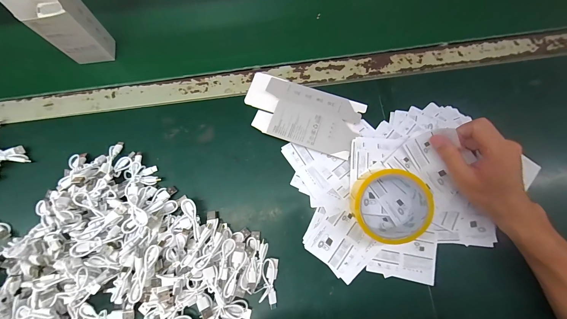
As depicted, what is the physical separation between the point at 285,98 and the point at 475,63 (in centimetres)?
31.9

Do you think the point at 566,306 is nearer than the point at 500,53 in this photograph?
Yes

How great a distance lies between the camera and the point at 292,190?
37.1cm

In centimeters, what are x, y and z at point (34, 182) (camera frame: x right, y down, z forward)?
(-37.3, 3.4, 37.5)

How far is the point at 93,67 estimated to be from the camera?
512 mm

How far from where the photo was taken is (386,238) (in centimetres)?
31.0

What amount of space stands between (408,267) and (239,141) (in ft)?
0.982

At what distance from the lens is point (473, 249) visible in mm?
344

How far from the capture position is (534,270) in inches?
12.53

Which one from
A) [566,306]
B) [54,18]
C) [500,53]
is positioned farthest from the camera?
[500,53]

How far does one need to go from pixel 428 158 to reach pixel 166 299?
15.26 inches

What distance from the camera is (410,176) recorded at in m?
0.311

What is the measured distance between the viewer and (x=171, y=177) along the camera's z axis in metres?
0.377

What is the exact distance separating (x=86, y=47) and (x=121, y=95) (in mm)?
87

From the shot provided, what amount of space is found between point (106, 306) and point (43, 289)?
7.3 cm

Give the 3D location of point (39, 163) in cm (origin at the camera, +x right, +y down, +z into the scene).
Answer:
(-36.8, 0.6, 37.7)

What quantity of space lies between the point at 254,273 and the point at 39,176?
353mm

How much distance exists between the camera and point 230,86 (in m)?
0.413

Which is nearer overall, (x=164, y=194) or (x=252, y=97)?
(x=164, y=194)

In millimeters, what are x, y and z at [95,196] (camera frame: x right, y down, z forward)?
(-255, 50, 340)

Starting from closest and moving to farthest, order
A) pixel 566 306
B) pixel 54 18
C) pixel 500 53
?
pixel 566 306 → pixel 54 18 → pixel 500 53

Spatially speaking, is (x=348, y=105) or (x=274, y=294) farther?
(x=348, y=105)

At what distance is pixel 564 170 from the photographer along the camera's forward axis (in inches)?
14.62
